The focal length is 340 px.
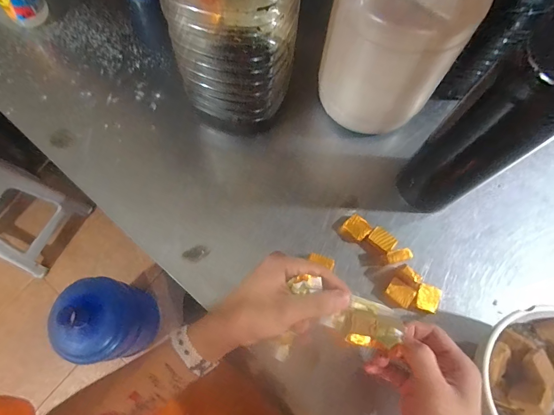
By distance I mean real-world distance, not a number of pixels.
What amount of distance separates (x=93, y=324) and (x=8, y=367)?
2.327 feet

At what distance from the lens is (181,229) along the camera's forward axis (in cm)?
43.3

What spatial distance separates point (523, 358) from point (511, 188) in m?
0.226

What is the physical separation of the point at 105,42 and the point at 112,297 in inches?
29.27

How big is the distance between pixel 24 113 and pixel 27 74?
0.266 ft

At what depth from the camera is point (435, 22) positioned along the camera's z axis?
0.335 metres

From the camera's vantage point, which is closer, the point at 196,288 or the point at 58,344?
the point at 196,288

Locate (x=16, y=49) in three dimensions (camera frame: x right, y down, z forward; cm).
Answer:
(-44.3, -27.0, 53.7)

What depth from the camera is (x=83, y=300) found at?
950mm

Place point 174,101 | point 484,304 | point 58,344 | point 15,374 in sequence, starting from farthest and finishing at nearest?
point 15,374
point 58,344
point 174,101
point 484,304

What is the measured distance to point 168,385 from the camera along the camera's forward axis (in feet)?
1.037

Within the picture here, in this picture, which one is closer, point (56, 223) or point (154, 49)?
point (154, 49)

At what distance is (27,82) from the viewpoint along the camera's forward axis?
50.9cm

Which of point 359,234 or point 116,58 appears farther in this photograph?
point 116,58

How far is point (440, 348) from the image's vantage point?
0.314 m

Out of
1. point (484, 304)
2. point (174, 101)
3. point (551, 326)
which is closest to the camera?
point (551, 326)

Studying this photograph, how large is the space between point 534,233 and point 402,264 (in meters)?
0.195

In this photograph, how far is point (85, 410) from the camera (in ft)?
1.006

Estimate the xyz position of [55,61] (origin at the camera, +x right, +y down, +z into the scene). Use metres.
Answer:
(-0.368, -0.242, 0.530)

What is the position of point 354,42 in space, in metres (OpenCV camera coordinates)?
(0.087, -0.188, 0.393)

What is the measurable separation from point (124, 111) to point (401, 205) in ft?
1.380

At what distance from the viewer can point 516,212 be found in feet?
1.540

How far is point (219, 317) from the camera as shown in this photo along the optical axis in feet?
1.024
